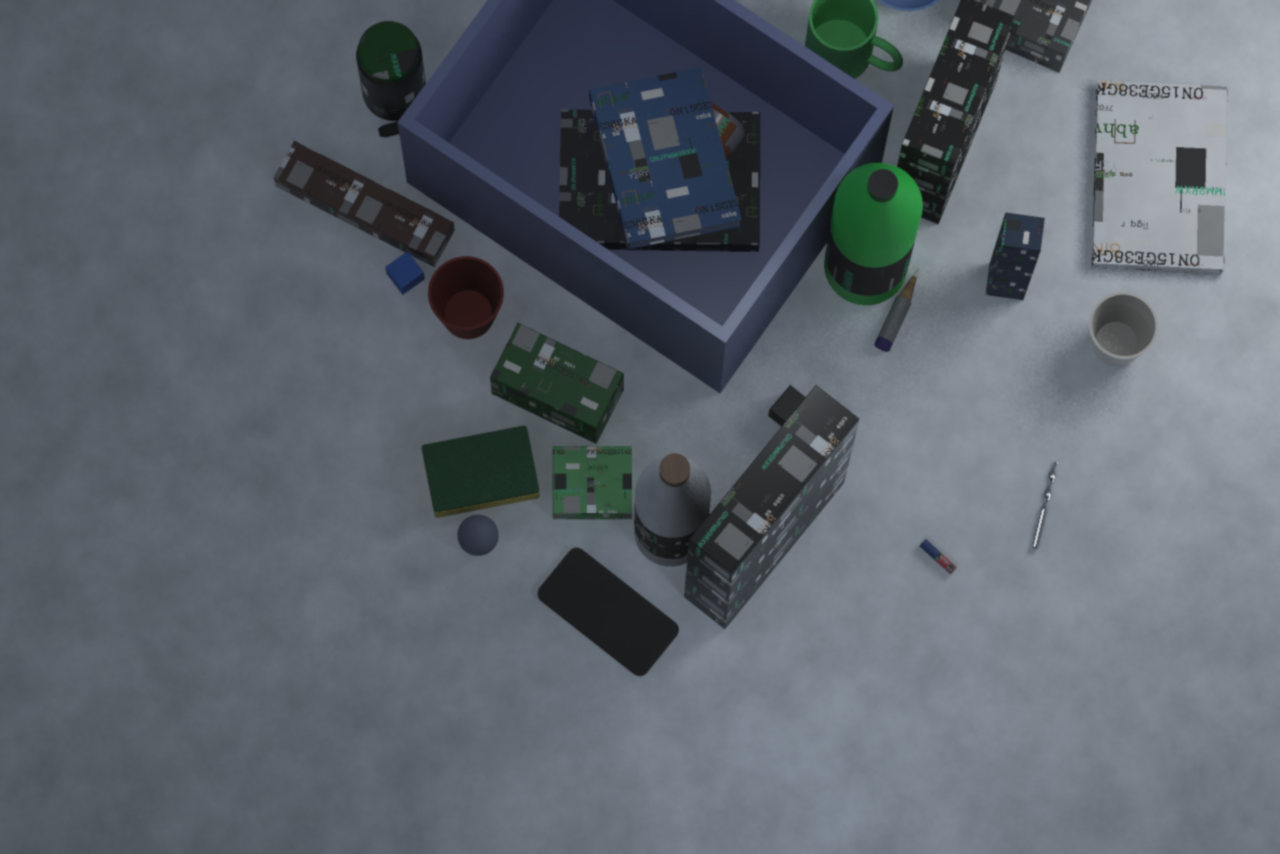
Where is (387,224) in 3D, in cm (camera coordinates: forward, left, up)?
(483.8, 26.3, 21.1)

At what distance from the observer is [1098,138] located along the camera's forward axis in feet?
16.011

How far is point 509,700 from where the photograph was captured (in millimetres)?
4764

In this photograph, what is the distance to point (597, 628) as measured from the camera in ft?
15.659

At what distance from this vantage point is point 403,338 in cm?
484.8

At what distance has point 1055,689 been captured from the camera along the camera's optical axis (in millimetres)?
4771

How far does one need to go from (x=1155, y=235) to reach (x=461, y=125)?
737 millimetres

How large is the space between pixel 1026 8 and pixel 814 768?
2.715 ft

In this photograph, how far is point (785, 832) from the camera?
4.736 m

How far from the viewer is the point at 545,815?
15.543 feet

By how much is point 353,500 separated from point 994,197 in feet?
2.444

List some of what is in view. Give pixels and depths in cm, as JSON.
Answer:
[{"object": "box", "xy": [769, 507], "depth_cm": 450.6}, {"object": "cup", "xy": [466, 296], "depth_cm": 485.5}]

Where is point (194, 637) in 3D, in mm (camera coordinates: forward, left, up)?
(4776, 458, -216)

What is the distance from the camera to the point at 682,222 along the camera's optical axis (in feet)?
15.538

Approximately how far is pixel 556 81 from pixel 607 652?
0.615m
